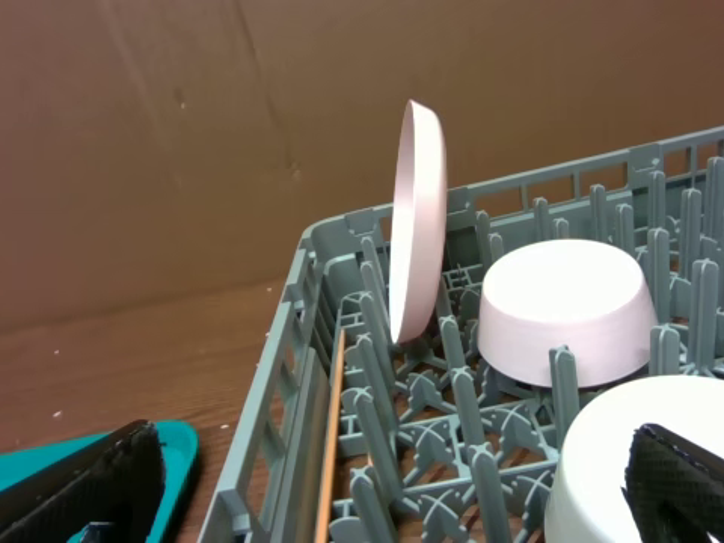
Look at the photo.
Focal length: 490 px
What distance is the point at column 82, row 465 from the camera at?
~7.6 centimetres
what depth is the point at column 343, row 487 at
~31.2 centimetres
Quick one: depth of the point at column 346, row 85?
~55.0 centimetres
